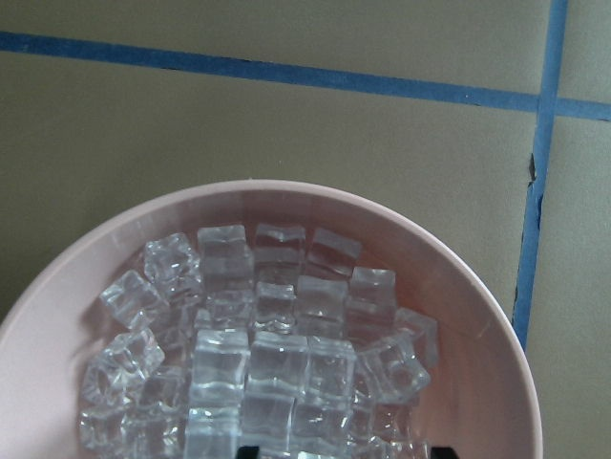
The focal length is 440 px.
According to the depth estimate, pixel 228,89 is 24 cm from the camera.
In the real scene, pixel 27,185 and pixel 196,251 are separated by 12 cm, point to point.
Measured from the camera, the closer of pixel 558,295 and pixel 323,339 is pixel 323,339.
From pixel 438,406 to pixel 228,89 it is 20 cm.
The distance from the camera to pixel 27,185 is 24 cm.
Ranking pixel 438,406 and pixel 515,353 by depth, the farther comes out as pixel 438,406.
